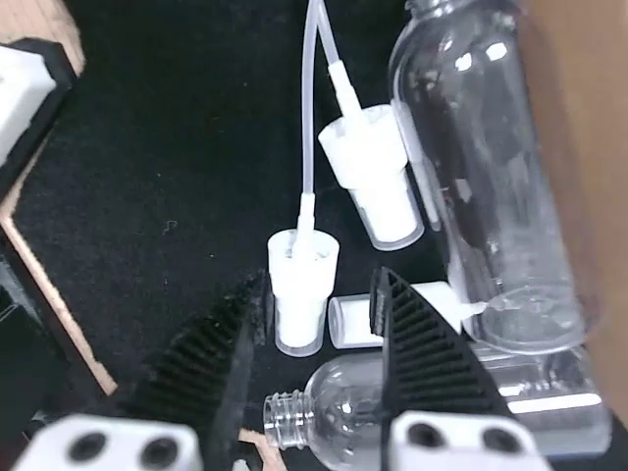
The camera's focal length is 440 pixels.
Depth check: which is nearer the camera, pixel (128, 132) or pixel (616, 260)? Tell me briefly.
Pixel (616, 260), it seems.
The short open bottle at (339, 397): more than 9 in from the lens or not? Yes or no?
no
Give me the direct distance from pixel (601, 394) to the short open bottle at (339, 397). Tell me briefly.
~3.4 in
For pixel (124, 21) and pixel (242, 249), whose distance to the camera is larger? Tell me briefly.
Pixel (242, 249) is more distant.
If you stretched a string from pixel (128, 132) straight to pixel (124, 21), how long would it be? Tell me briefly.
About 1.3 in apart.
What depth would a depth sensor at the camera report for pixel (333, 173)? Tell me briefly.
5.8 in.
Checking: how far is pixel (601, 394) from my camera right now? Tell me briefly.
About 5.8 in.
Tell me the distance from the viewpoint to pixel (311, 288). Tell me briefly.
Depth: 5.9 in.
